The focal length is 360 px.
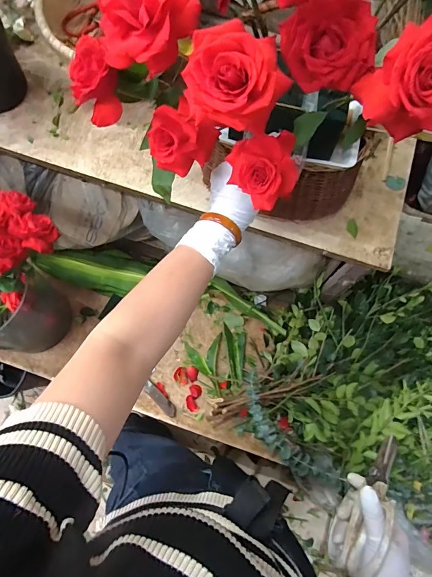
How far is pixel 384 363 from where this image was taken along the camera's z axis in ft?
3.078

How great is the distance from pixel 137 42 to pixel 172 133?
3.96 inches

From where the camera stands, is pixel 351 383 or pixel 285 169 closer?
pixel 285 169

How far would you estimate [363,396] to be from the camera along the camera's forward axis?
2.912ft

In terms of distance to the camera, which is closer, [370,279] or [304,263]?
[304,263]

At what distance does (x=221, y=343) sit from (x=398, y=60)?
0.792m

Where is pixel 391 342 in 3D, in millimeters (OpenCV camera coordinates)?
(448, 136, 911)

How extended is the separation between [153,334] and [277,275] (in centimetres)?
55.7

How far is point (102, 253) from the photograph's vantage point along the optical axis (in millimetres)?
1045

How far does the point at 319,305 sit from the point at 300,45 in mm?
679

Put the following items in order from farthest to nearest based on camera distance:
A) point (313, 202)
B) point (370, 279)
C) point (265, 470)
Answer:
1. point (265, 470)
2. point (370, 279)
3. point (313, 202)

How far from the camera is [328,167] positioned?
52.4cm

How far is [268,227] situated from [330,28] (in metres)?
0.376

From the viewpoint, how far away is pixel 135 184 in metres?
0.677

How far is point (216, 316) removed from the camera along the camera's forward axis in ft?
3.293

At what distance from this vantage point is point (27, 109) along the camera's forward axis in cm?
71.3

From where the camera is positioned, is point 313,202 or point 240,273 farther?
point 240,273

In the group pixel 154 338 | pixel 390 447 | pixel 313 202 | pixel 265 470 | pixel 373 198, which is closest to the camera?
pixel 154 338

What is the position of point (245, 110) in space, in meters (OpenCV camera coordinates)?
(0.023, -0.139, 0.280)

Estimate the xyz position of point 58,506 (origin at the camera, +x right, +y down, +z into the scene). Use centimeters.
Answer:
(-9.1, 12.6, 20.7)

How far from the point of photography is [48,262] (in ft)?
3.319

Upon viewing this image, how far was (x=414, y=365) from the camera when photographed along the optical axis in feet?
3.106

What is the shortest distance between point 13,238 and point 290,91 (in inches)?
20.09
